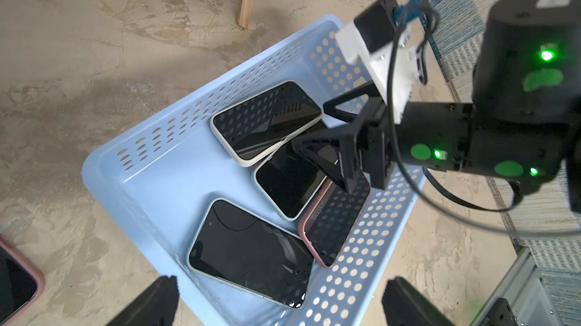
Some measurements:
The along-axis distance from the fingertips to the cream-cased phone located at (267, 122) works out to 22.4 centimeters.
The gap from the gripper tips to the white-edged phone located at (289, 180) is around 19.7 centimeters.
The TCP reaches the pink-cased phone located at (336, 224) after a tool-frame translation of 6.9 centimeters to the right, 13.0 centimeters down and 17.7 centimeters forward.
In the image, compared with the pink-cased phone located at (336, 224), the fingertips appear lower.
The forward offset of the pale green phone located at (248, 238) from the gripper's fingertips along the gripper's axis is 13.3 centimeters.
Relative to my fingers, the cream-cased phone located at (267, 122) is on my left.
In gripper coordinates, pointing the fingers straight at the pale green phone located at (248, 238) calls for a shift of 3.9 centimeters to the left and 10.8 centimeters down.
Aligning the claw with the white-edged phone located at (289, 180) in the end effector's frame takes 0.7 centimeters to the right and 7.0 centimeters down.
